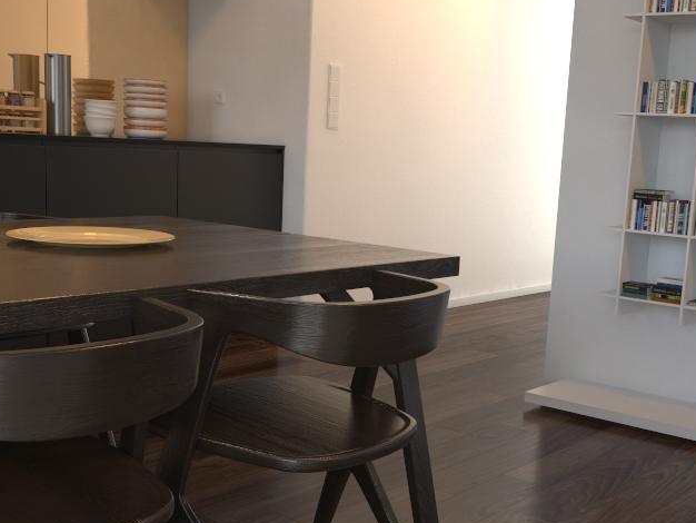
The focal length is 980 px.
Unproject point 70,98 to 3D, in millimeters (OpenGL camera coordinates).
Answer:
(-1218, 713, -4478)

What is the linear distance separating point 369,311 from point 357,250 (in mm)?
692

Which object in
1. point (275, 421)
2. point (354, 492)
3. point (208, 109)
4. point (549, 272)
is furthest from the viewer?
point (549, 272)

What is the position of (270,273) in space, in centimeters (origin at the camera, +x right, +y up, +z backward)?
(-14, -2, -186)

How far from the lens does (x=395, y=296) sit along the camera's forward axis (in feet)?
6.58

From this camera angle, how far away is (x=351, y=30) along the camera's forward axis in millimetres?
4809

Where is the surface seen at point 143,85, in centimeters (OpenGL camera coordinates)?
(-93, 80, -463)

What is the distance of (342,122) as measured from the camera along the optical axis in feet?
15.9

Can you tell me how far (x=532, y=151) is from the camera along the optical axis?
622 cm

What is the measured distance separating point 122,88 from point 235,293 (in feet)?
11.0

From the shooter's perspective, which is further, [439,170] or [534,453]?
[439,170]

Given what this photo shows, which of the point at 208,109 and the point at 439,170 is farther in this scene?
the point at 439,170

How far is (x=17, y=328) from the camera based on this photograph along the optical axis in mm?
1454

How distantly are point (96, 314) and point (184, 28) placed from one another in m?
3.80

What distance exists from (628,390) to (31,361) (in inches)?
114

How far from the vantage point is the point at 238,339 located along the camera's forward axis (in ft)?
14.9

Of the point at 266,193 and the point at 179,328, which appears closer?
the point at 179,328

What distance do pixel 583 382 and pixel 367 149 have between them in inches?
71.2

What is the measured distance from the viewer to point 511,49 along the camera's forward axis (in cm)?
591

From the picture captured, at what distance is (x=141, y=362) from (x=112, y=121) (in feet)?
11.4

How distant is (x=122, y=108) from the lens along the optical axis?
193 inches

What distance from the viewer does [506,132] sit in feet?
19.6

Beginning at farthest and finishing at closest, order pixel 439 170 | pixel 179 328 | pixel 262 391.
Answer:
pixel 439 170 > pixel 262 391 > pixel 179 328
